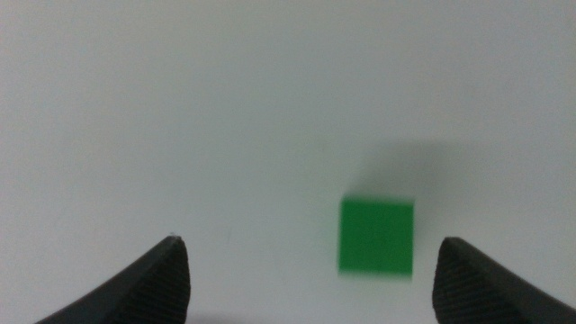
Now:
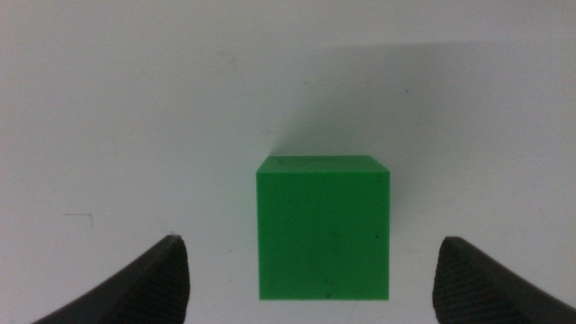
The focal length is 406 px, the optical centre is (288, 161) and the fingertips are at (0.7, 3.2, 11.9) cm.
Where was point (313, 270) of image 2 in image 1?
[370, 258]
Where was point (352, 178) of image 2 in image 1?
[392, 207]
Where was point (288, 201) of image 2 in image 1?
[357, 219]
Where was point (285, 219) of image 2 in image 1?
[355, 229]
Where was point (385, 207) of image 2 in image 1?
[410, 225]
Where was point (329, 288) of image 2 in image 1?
[378, 269]
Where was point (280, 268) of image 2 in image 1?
[351, 255]
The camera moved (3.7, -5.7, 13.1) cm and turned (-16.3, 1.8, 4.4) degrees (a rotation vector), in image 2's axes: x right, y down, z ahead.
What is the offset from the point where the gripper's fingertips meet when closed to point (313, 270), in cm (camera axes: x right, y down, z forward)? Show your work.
Same point in image 1: (370, 258)
Lens distortion: small
With the camera's turn undone = (370, 258) rotated by (16.3, -1.8, -4.4) degrees = (358, 135)
Disparity in y = 135 - 270 = -135 px
Pixels from centre = 135 - 161 = -26 px
Depth = (focal length × move down - pixels from centre × move ahead) / disparity = (406 × (-5.7) - (-26) × 13.1) / (-135) = (-2314.2 - (-340.6)) / (-135) = -1973.6 / (-135) = 14.6 cm
Right of the camera = (x - centre x) × depth / focal length = (313 - 288) × 14.6 / 406 = 0.9 cm
Down from the camera = (y - centre y) × depth / focal length = (270 - 161) × 14.6 / 406 = 3.9 cm
From the fingertips = (right, down, depth) - fingertips = (0.9, 3.9, 14.6) - (0.7, 3.2, 11.9) = (0.2, 0.7, 2.7) cm
If I closed now, would that point be between the fingertips? no
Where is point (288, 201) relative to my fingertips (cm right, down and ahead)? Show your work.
Same point in image 1: (357, 219)
Lens distortion: small
With the camera's turn undone = (357, 219) rotated by (16.3, -1.8, -4.4) degrees = (344, 98)
Disparity in y = 98 - 201 = -103 px
Pixels from centre = 98 - 161 = -63 px
Depth = (focal length × move down - pixels from centre × move ahead) / disparity = (406 × (-5.7) - (-63) × 13.1) / (-103) = (-2314.2 - (-825.3)) / (-103) = -1488.9 / (-103) = 14.5 cm
Right of the camera = (x - centre x) × depth / focal length = (288 - 288) × 14.5 / 406 = 0.0 cm
Down from the camera = (y - centre y) × depth / focal length = (201 - 161) × 14.5 / 406 = 1.4 cm
From the fingertips = (right, down, depth) - fingertips = (0.0, 1.4, 14.5) - (0.7, 3.2, 11.9) = (-0.7, -1.8, 2.6) cm
If I closed now, would that point be between the fingertips? no
